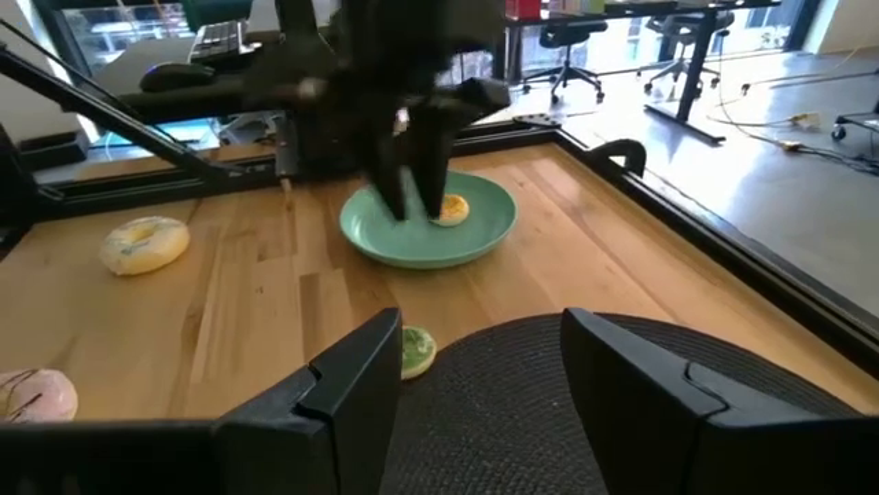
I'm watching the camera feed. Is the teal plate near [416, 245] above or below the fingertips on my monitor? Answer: The teal plate near [416, 245] appears above the fingertips in the picture.
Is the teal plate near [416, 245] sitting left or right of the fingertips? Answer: Left, as far as I can tell.
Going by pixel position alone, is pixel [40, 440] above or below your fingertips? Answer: Pixel [40, 440] appears below the fingertips in the picture.
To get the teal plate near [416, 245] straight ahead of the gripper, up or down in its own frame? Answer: Move down.
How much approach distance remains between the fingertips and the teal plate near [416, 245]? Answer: 368 mm in the pointing direction.
